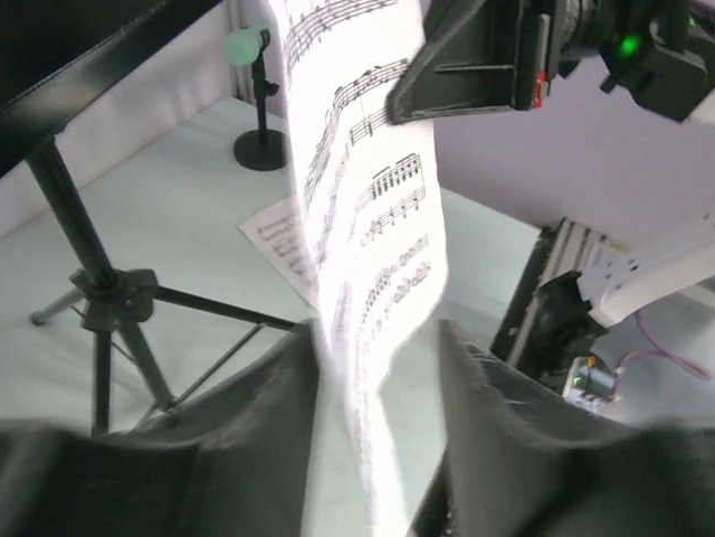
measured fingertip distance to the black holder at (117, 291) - 32cm
